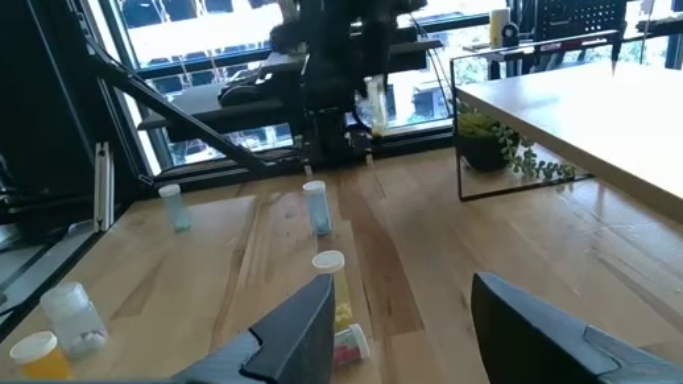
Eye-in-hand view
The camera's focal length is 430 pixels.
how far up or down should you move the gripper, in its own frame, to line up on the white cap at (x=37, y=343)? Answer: Down by 13.6 centimetres.
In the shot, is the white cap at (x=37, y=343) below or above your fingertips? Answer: Below.
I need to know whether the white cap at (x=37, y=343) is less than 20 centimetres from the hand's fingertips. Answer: No.
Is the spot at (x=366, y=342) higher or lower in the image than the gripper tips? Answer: Lower.
